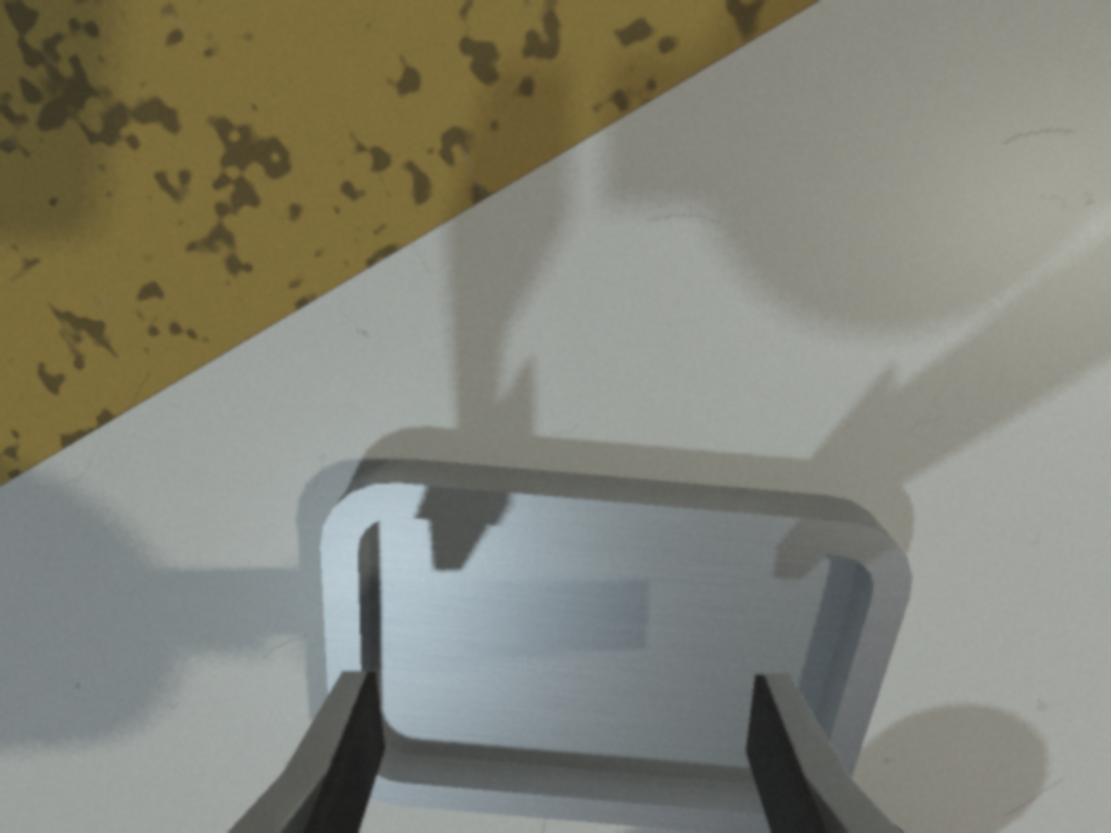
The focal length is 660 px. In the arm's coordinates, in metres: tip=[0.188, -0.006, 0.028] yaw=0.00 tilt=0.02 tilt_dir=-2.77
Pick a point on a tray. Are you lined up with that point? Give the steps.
Tray: at (599, 636)
Going straight down, the gripper lands at: (567, 610)
Offset right in the picture ≈ 0.007 m
Offset up in the picture ≈ -0.006 m
Picture right, in the arm's axes = (cos(yaw), sin(yaw)) = (cos(0.00), sin(0.00)) = (1.000, 0.000)
Picture up, in the arm's axes = (-sin(yaw), cos(yaw)) = (0.000, 1.000)
Move = offset right · picture right + offset up · picture up = 0.007 · (1.000, 0.000) + (-0.006) · (0.000, 1.000) = (0.007, -0.006) m
Target = tip + move = (0.188, -0.006) + (0.007, -0.006) = (0.195, -0.012) m
Distance to move = √(0.007² + (-0.006)²) = 0.009 m
Lined up (within 0.02 m)? 0.009 < 0.02, so yes
